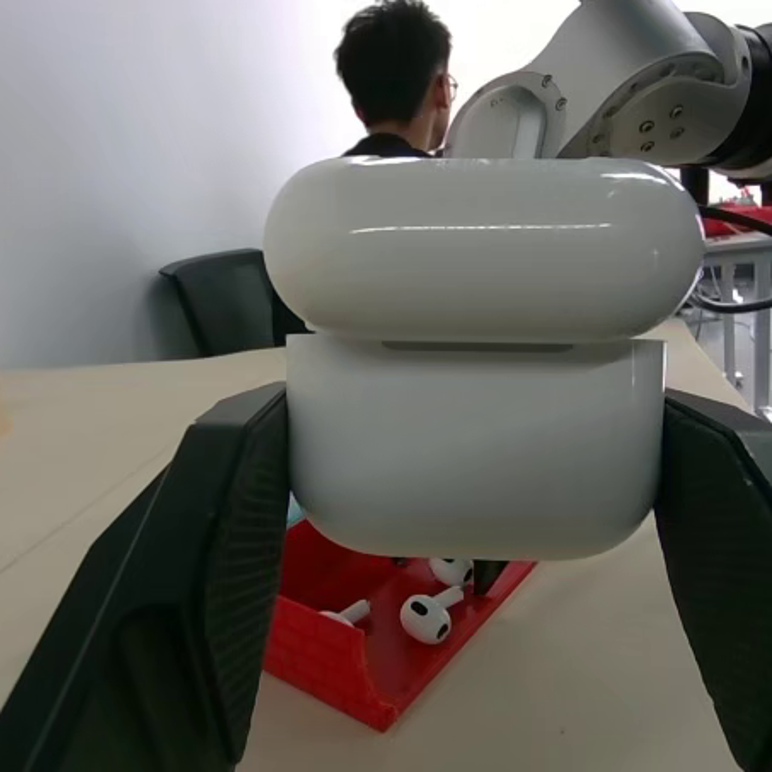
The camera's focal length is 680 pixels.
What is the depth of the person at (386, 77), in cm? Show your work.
True size ≈ 15.3 cm
Edges: (343, 80), (448, 73)
Size in pixels = √((448 − 343)² + (80 − 73)²) = 105 px
Distance from the camera = focal length × true size ÷ size in pixels = 680 × 15.3 ÷ 105 = 99.1 cm
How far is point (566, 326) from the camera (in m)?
0.081
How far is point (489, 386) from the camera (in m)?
0.086
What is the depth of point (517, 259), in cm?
7.7
